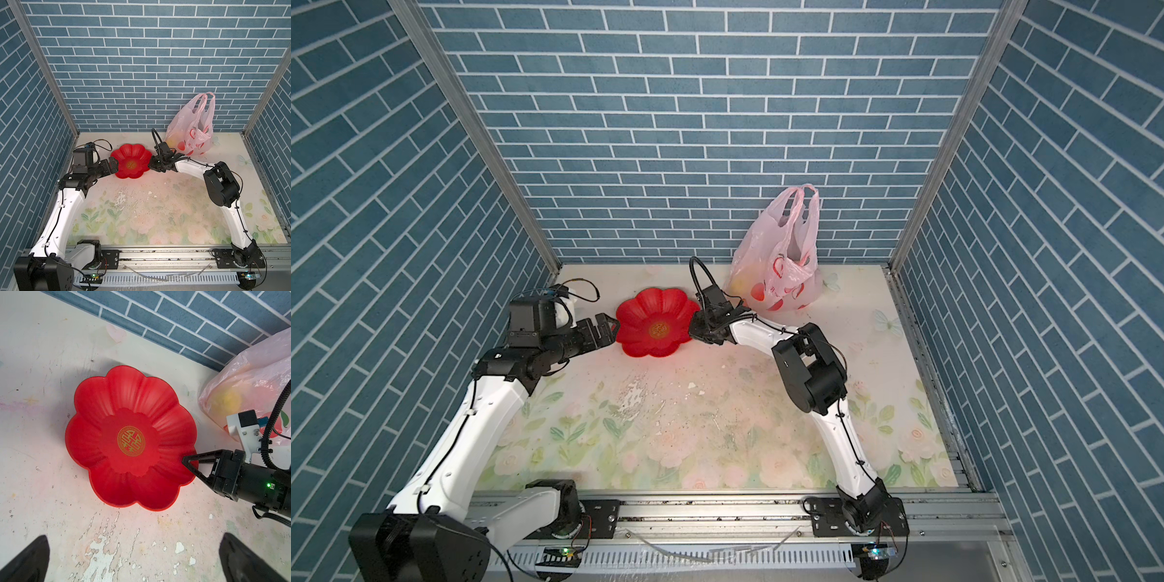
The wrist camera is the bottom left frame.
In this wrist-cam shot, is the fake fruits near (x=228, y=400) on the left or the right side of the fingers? Right for the fake fruits near (x=228, y=400).
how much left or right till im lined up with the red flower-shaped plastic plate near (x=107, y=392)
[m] Best guess: 0.047 m left.
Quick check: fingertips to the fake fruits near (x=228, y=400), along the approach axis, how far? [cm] The fake fruits near (x=228, y=400): 36.3 cm.
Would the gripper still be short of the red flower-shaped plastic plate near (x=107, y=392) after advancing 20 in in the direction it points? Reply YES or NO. NO.
